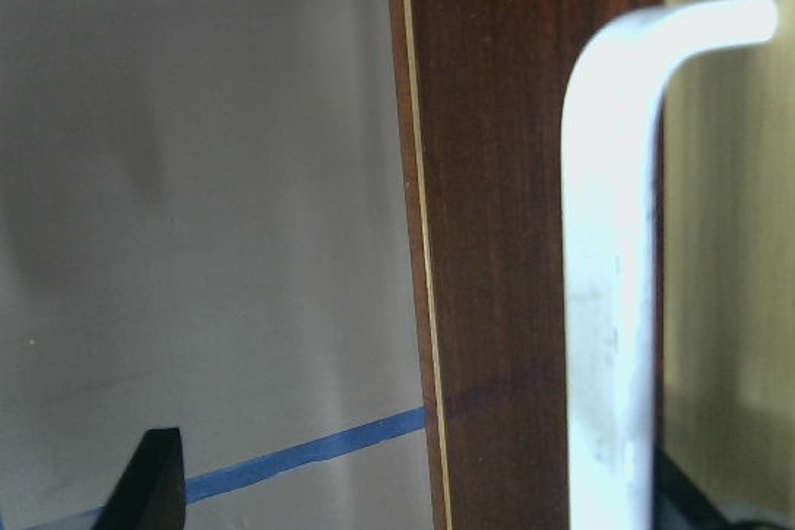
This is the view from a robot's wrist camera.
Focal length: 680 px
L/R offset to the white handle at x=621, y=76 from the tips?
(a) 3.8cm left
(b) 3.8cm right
b
